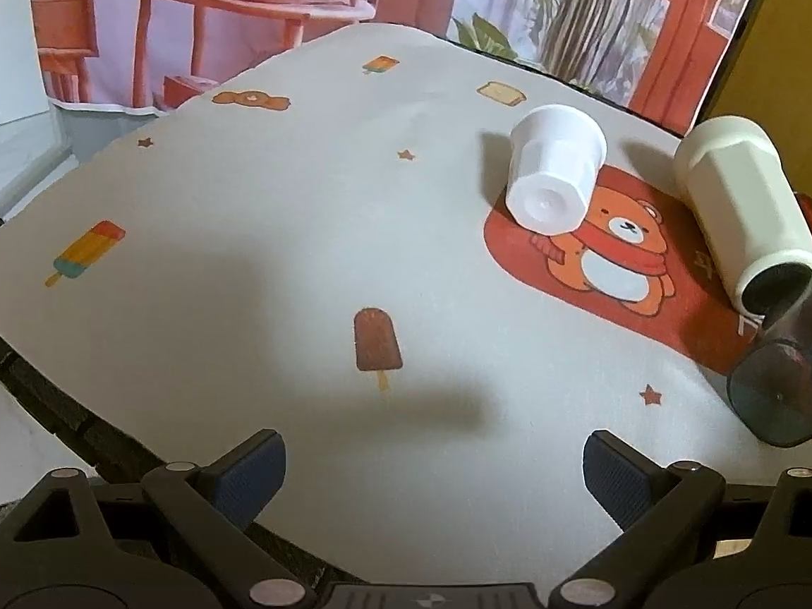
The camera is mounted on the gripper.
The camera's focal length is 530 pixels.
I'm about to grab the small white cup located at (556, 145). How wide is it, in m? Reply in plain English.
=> Something like 0.053 metres.
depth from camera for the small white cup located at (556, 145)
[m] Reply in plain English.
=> Roughly 0.297 metres.
